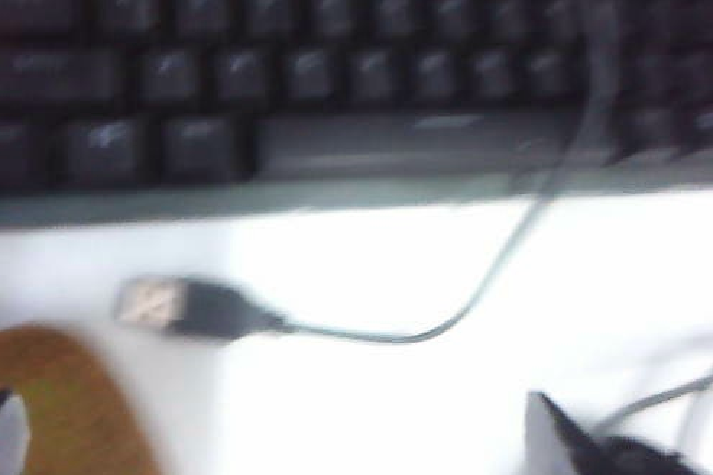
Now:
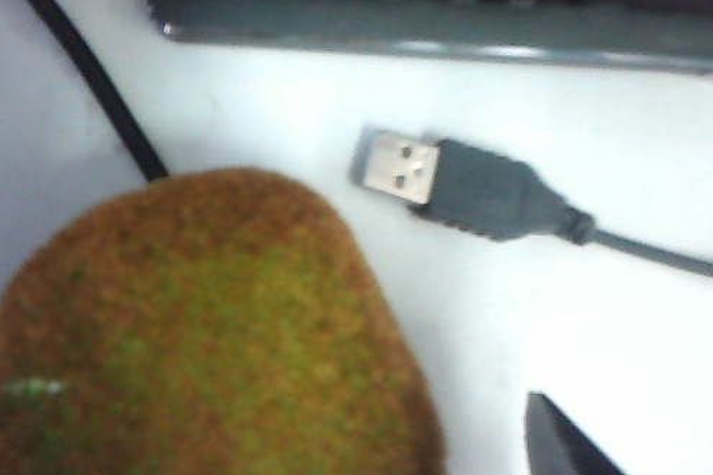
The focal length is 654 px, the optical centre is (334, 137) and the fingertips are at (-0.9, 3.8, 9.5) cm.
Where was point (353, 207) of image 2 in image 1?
[117, 337]
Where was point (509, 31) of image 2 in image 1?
[212, 202]
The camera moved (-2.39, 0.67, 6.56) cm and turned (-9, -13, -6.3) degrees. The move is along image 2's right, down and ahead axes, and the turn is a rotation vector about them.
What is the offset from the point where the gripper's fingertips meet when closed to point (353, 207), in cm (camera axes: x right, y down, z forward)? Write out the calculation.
Match in image 1: (117, 337)
Lens distortion: small
Corrected for the turn = (117, 337) rotated by (9, 13, 6.3) degrees = (264, 207)
Shift in x = 264 − 353 = -89 px
Pixels from centre = 264 − 334 = -70 px
Depth = (focal length × move right − pixels from centre × move ahead) ÷ shift = (654 × (-2.39) − (-70) × 6.56) ÷ (-89) = (-1563.06 − (-459.2)) ÷ (-89) = -1103.86 ÷ (-89) = 12.4 cm
Right of the camera = (x − centre x) × depth ÷ focal length = (353 − 334) × 12.4 ÷ 654 = 0.4 cm
Down from the camera = (y − centre y) × depth ÷ focal length = (207 − 137) × 12.4 ÷ 654 = 1.3 cm
From the fingertips = (right, down, depth) − fingertips = (0.4, 1.3, 12.4) − (-0.9, 3.8, 9.5) = (1.3, -2.5, 2.9) cm
Would the fingertips close on that exact spot? no
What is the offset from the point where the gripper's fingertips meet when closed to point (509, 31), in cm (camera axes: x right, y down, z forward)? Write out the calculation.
Match in image 1: (212, 202)
Lens distortion: small
Corrected for the turn = (212, 202) rotated by (9, 13, 6.3) degrees = (361, 93)
Shift in x = 361 − 509 = -148 px
Pixels from centre = 361 − 334 = 27 px
Depth = (focal length × move right − pixels from centre × move ahead) ÷ shift = (654 × (-2.39) − 27 × 6.56) ÷ (-148) = (-1563.06 − 177.12) ÷ (-148) = -1740.18 ÷ (-148) = 11.8 cm
Right of the camera = (x − centre x) × depth ÷ focal length = (509 − 334) × 11.8 ÷ 654 = 3.2 cm
Down from the camera = (y − centre y) × depth ÷ focal length = (31 − 137) × 11.8 ÷ 654 = -1.9 cm
From the fingertips = (right, down, depth) − fingertips = (3.2, -1.9, 11.8) − (-0.9, 3.8, 9.5) = (4.1, -5.7, 2.3) cm
Would the fingertips close on that exact spot? no
